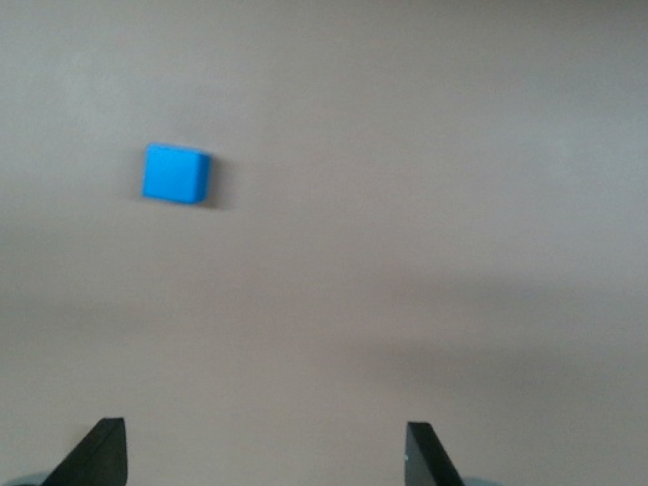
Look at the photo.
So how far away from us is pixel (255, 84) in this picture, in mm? ~463 mm
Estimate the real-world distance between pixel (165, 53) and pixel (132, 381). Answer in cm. ~34.1 cm
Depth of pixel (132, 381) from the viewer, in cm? ~50.6 cm
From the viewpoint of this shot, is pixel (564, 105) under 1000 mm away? yes
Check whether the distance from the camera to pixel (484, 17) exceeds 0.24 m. yes
